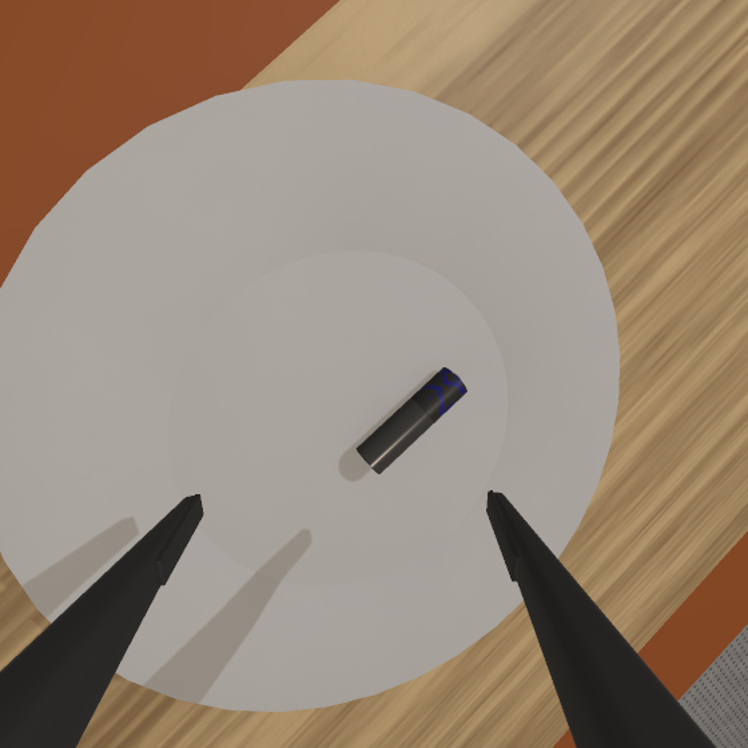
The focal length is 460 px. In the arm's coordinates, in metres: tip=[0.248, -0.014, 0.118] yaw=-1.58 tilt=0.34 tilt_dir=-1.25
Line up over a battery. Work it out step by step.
Battery: pixel (412, 420)
Spot straight below the gripper: (309, 436)
Offset right in the picture ≈ 0.039 m
Offset up in the picture ≈ 0.006 m
Picture right, in the arm's axes = (cos(yaw), sin(yaw)) = (cos(-1.58), sin(-1.58)) = (-0.009, -1.000)
Picture up, in the arm's axes = (-sin(yaw), cos(yaw)) = (1.000, -0.009)
Move = offset right * picture right + offset up * picture up = 0.039 * (-0.009, -1.000) + 0.006 * (1.000, -0.009) = (0.006, -0.039) m
Goal = tip + move = (0.248, -0.014) + (0.006, -0.039) = (0.254, -0.053) m
Distance to move = sqrt(0.006^2 + (-0.039)^2) = 0.039 m
Lined up already (within 0.02 m)? 0.039 >= 0.02, so no
